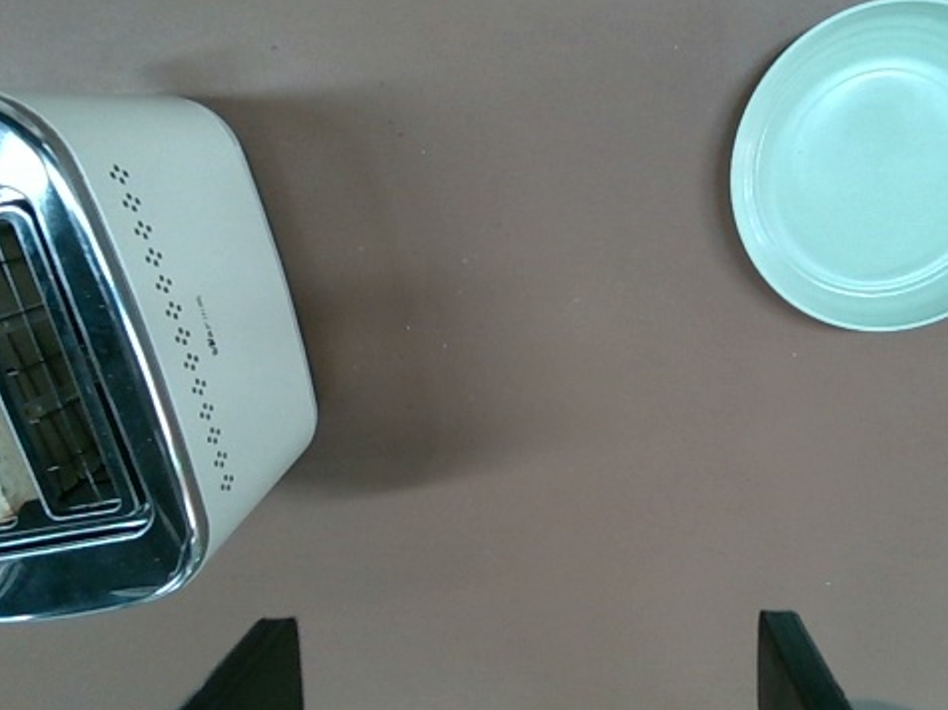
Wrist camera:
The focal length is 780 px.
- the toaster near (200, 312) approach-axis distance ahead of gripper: 23.1 cm
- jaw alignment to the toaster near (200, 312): Left: 18.4 cm, up: 5.6 cm
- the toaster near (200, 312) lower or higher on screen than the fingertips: Higher
